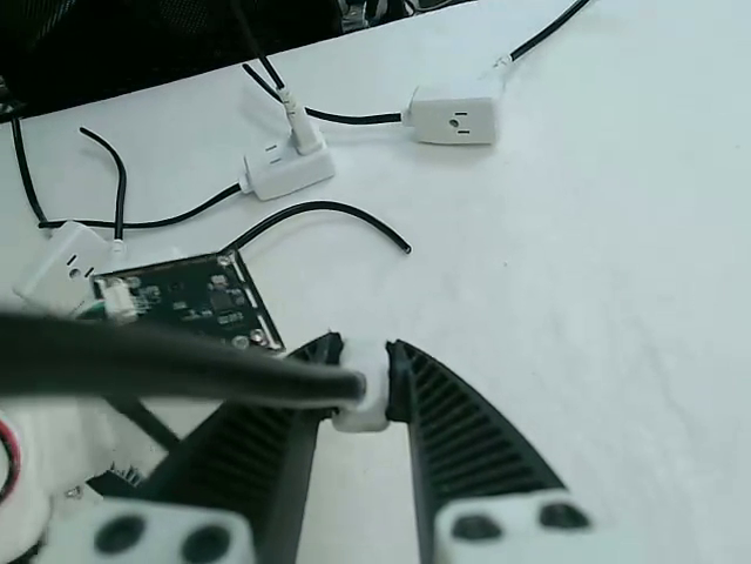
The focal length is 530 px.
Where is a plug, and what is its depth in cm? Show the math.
Pixel: (452, 114)
Opposite edges: (405, 112), (498, 112)
Apparent span = 498 - 405 = 93 px
Real span ≈ 4.7 cm
Distance from the camera = focal length × real span / apparent span = 530 × 4.7 / 93 = 26.8 cm
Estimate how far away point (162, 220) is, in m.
0.306
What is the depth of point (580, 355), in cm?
21.5
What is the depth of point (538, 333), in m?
0.224
